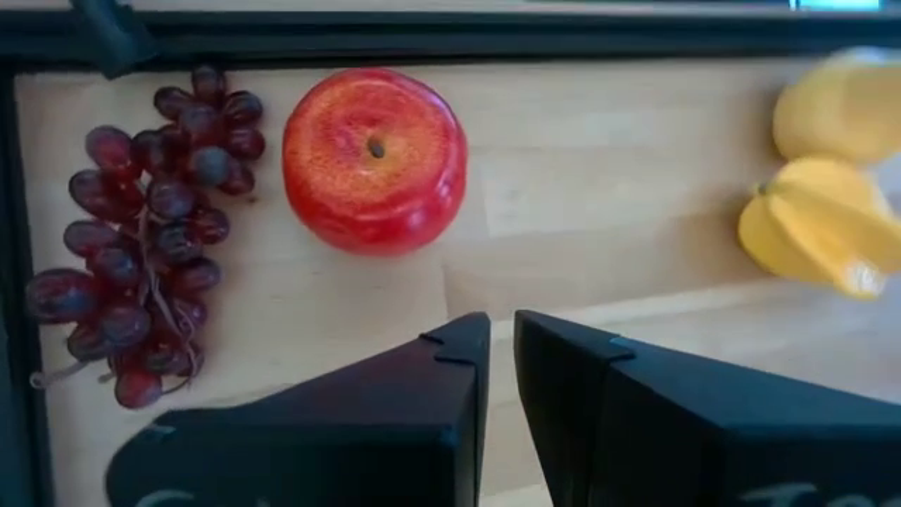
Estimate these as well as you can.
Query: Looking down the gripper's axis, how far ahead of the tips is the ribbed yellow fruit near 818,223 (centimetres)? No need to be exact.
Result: About 15 cm
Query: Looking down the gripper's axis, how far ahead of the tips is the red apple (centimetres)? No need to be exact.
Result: About 8 cm
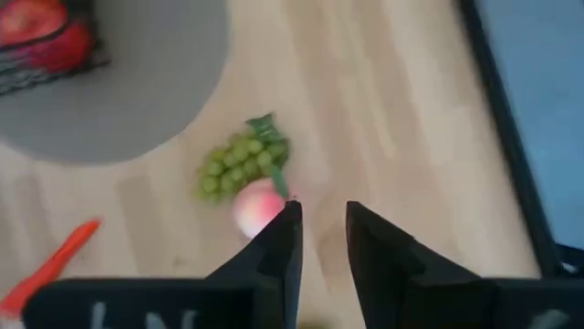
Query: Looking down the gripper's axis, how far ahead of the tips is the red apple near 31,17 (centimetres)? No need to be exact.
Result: About 27 cm
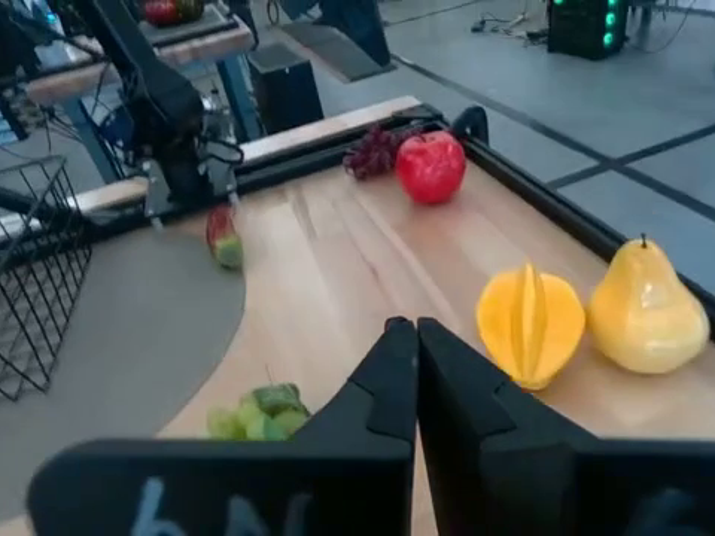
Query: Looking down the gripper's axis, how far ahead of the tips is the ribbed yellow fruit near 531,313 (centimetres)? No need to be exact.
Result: About 21 cm
